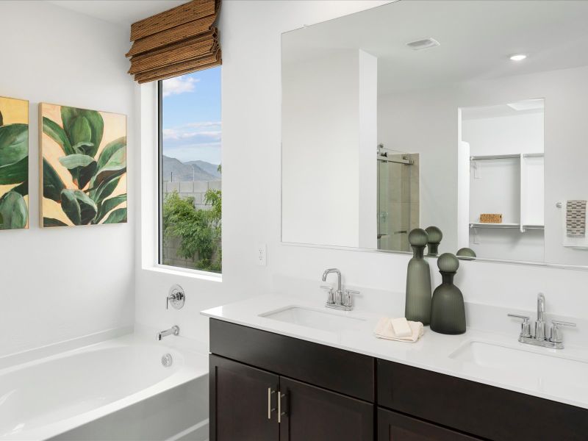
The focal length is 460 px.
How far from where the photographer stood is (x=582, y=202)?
155 cm

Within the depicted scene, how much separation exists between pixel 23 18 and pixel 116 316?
1.90 meters

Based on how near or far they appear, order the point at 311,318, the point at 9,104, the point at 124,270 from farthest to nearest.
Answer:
the point at 124,270
the point at 9,104
the point at 311,318

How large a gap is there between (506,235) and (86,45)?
8.80 ft

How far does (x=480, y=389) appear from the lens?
1282mm

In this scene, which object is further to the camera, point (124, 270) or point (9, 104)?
point (124, 270)

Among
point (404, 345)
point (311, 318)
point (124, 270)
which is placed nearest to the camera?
point (404, 345)

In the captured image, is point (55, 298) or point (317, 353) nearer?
point (317, 353)

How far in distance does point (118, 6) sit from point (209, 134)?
3.01 ft

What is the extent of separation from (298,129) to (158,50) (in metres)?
1.25

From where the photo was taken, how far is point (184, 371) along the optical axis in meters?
2.53

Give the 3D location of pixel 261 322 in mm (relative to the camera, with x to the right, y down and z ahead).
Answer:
(-130, 403, 1836)

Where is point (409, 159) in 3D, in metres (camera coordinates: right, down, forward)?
(0.48, -0.25, 1.93)

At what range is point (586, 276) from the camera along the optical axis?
1.57 meters

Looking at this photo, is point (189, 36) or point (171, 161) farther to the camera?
point (171, 161)

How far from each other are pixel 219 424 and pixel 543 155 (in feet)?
5.50

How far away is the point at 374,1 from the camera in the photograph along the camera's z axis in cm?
199

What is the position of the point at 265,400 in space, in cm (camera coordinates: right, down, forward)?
(-11, 70, 180)

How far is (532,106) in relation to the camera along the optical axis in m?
1.64

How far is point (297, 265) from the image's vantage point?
2324mm

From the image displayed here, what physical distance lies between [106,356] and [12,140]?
140cm

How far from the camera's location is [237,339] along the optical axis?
6.19 feet

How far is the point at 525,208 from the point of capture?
1673 mm
